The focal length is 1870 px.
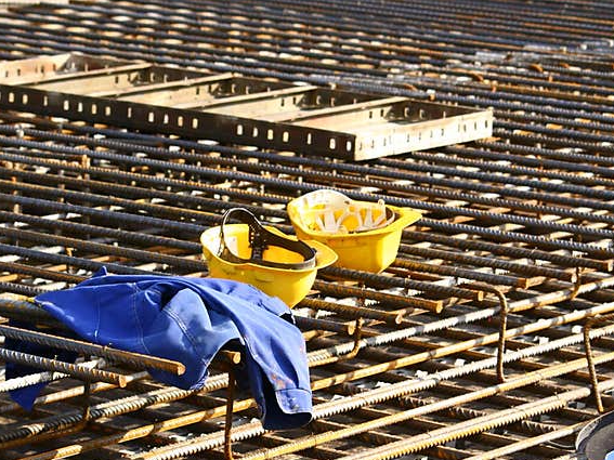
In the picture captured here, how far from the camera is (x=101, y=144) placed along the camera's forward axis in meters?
14.5

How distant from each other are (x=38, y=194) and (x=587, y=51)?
793 cm

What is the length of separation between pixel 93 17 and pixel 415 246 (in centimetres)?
951

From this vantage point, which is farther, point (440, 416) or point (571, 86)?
point (571, 86)

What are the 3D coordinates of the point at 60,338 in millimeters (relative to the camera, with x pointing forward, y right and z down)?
(8535, -1128, 495)

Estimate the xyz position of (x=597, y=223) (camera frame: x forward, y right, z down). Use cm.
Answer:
(1301, 202, -5)

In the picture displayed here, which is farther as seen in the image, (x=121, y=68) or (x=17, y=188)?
(x=121, y=68)

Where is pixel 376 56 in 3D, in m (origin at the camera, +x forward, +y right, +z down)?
(18.75, 0.70, -1.74)

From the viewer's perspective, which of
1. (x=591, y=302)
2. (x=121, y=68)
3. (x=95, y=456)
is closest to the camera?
(x=95, y=456)

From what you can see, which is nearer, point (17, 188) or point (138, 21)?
point (17, 188)

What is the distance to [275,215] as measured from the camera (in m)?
12.6

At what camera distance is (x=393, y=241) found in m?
11.0

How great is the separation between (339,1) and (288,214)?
11591 millimetres

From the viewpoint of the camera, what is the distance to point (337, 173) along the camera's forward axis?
13760 mm

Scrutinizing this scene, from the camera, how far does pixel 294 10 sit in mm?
21778

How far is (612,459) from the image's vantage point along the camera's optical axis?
7.53m

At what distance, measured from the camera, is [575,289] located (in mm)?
11065

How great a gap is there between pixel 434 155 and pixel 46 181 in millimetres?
3056

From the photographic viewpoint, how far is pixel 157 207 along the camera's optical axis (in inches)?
500

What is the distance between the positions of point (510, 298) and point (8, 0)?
39.0 feet

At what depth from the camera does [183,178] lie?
45.7 feet

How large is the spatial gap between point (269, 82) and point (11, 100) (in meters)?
2.14

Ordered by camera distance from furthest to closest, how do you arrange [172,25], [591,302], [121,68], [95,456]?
1. [172,25]
2. [121,68]
3. [591,302]
4. [95,456]
